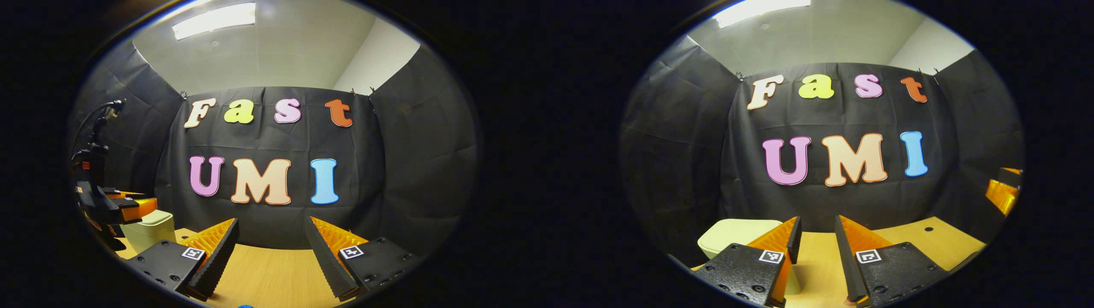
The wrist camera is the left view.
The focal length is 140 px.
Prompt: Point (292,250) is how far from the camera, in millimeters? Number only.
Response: 658

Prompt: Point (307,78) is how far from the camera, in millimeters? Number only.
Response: 2139

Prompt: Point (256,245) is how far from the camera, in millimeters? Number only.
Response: 684

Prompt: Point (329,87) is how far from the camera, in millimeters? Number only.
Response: 2264

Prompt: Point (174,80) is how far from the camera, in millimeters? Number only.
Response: 2124

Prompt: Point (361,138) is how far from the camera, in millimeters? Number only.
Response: 712

